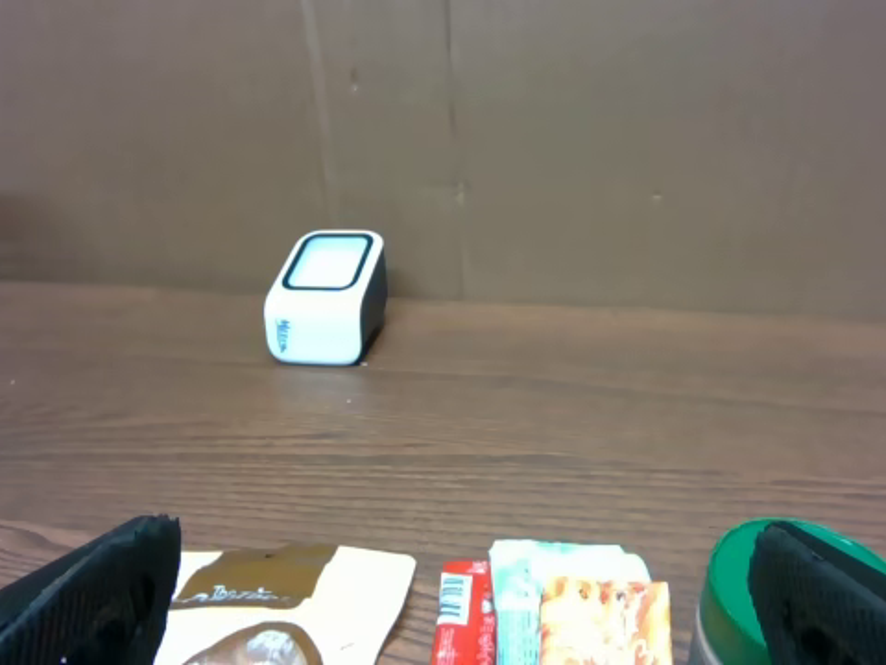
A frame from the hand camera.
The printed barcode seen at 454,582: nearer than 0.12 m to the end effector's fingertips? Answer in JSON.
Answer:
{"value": false}
